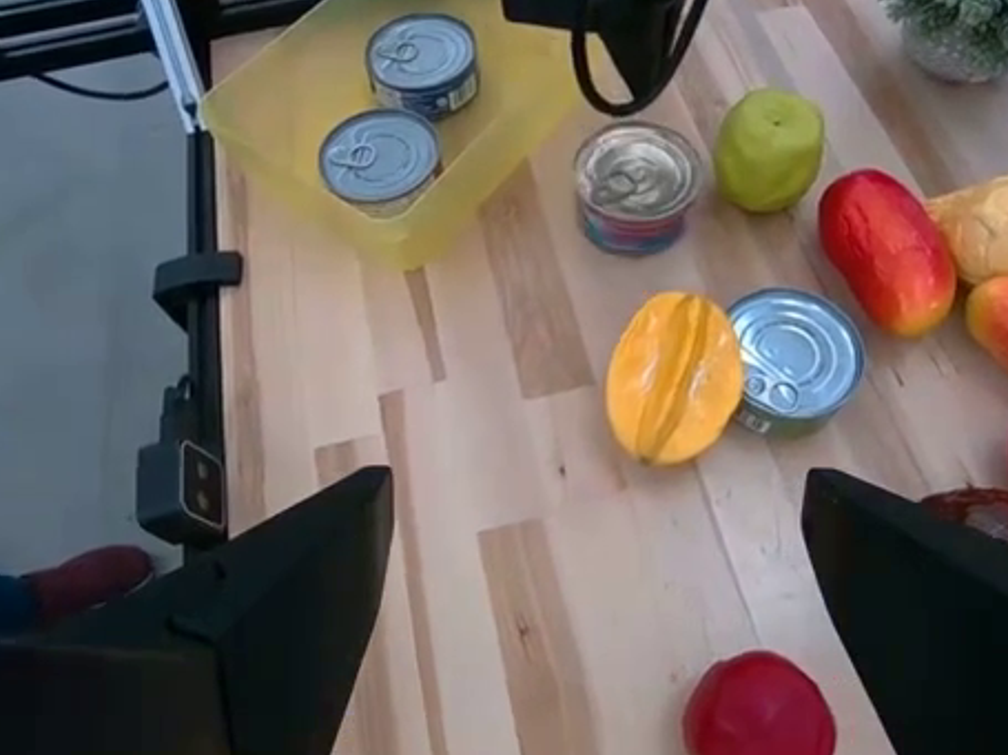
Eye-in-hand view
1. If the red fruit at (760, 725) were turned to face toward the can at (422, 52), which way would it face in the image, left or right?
Left
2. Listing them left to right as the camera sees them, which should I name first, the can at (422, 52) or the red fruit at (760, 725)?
The can
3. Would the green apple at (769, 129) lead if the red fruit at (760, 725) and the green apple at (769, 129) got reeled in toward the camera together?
No
